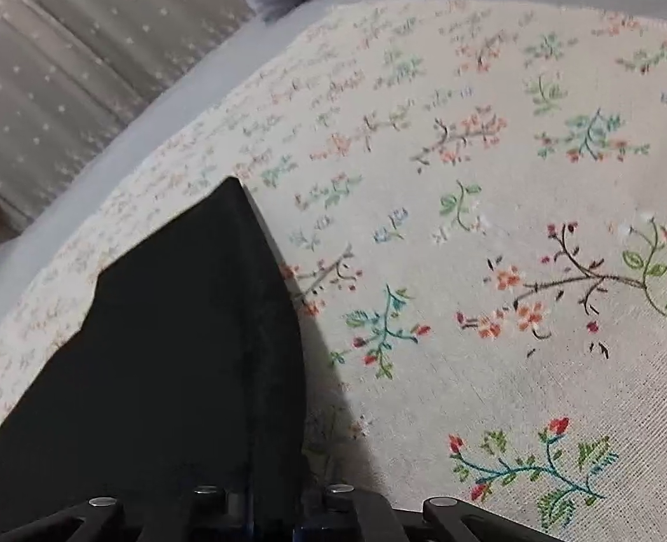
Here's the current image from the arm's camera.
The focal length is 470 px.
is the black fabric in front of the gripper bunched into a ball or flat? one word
Flat
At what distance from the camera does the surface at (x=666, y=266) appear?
Maybe 114 mm.
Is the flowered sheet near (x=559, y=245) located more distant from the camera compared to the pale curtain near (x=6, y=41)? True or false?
false
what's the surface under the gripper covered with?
a floral patterned cloth
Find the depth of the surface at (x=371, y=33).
The camera is 422 mm from the surface at (x=371, y=33).
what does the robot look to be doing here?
It seems to be handling a piece of black fabric, maybe to fold it or spread it out.
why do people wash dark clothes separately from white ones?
Dye from the dark clothes can bleed and stain the white ones.
